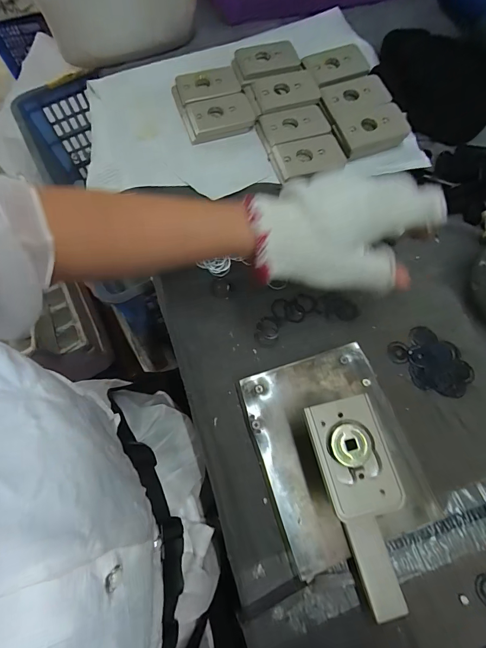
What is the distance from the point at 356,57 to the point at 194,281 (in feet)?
1.182

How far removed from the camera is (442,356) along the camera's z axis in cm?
34.5

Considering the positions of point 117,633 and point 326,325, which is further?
point 326,325

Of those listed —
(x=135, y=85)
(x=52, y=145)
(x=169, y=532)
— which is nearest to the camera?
(x=169, y=532)

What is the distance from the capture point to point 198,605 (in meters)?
0.303

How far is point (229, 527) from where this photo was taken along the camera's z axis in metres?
0.292

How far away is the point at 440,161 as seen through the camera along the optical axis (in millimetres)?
421

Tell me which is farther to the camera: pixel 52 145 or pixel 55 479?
pixel 52 145

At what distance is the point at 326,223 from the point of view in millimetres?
254

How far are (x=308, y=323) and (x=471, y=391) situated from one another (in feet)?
0.533

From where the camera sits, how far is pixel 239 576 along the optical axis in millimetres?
274

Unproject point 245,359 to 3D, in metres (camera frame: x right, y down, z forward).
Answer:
(0.002, 0.034, 0.339)

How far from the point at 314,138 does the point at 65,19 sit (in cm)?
35.1

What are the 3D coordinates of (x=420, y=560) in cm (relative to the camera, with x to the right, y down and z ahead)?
(14.1, 18.8, 28.4)

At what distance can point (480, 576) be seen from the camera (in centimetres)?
28.3

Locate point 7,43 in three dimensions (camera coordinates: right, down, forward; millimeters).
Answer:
(-880, -1049, 1288)

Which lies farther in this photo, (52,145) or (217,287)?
(52,145)

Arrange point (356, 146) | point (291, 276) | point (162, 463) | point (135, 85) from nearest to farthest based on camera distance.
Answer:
point (291, 276) → point (162, 463) → point (356, 146) → point (135, 85)

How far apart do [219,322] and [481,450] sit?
0.857 ft

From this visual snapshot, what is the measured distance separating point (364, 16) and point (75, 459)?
0.679 m

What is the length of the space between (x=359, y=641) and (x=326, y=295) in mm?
283

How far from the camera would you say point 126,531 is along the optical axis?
223 mm

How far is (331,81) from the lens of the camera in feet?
1.421
